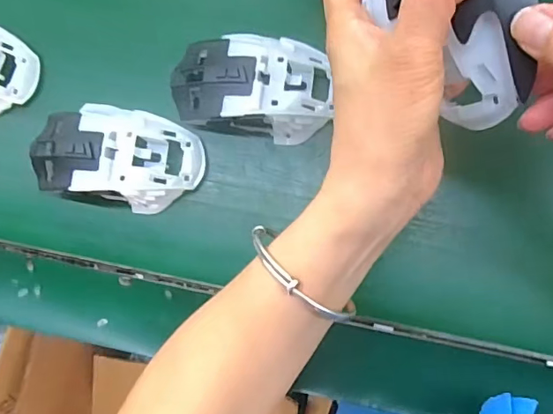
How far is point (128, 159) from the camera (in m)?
0.318
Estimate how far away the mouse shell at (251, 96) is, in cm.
33.1
